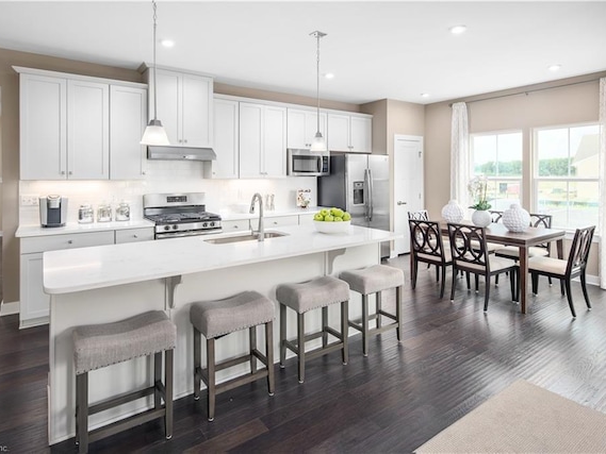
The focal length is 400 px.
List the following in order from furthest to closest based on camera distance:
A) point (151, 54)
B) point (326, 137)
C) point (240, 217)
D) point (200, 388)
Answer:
point (326, 137)
point (240, 217)
point (151, 54)
point (200, 388)

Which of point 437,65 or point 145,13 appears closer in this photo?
point 145,13

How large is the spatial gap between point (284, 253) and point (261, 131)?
3.31 m

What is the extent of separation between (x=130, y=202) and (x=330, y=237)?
9.20 feet

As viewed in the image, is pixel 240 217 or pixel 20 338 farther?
pixel 240 217

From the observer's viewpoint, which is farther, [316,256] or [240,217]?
[240,217]

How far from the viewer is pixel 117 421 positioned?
2303 mm

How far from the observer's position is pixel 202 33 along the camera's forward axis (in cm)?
365

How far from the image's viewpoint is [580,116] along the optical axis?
16.8ft

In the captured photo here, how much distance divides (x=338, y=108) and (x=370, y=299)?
13.0 ft

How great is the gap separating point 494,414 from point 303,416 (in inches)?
40.9

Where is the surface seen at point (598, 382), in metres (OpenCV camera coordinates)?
(1.97, 1.04, 2.66)

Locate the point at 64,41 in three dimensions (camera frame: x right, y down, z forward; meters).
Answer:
(-2.24, -1.74, 3.85)

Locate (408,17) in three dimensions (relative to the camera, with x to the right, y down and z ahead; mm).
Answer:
(869, -1726, 3311)

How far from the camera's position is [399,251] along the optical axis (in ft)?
22.9

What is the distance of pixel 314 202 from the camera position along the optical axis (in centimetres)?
661

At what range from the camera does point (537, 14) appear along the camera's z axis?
3.24 m

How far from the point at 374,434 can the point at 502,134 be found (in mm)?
5361

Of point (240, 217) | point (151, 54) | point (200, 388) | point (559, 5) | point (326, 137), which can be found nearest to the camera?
point (200, 388)

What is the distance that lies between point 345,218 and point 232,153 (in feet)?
8.24

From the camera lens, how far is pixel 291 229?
372 cm

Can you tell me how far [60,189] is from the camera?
4.40 m

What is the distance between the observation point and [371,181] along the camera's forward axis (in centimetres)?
628
